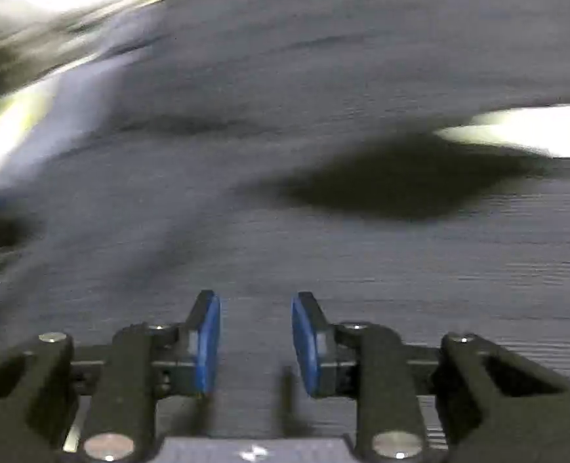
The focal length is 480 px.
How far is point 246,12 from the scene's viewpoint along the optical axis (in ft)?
1.033

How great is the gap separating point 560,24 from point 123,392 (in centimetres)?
35.4

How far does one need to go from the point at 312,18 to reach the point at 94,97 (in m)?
0.167

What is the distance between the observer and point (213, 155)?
0.275 meters

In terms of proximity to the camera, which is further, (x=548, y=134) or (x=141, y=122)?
(x=141, y=122)

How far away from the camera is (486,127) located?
24.8 cm

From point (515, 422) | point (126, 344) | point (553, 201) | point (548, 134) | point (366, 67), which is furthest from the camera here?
point (366, 67)

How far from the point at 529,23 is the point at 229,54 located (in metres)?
0.215

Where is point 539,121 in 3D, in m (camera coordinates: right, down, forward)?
(0.147, -0.059, 0.246)

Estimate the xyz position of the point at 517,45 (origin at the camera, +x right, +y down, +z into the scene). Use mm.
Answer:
(156, -118, 278)

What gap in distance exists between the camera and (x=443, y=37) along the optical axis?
0.289 m

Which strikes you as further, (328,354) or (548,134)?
(548,134)

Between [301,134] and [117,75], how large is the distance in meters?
0.159

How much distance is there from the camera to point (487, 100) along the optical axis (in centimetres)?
25.2

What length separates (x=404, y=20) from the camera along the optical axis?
0.301m

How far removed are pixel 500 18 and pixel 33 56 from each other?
1.276 feet

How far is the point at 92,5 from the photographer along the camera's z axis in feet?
1.237

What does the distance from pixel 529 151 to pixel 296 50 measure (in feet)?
0.545

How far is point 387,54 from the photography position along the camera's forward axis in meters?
0.293

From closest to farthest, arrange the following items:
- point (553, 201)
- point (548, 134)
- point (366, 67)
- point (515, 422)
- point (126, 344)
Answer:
point (515, 422) < point (126, 344) < point (553, 201) < point (548, 134) < point (366, 67)

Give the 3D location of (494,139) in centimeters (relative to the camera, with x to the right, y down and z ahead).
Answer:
(11.3, -4.7, 24.1)

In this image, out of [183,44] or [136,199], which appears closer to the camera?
[136,199]

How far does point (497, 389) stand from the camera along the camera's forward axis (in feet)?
0.250
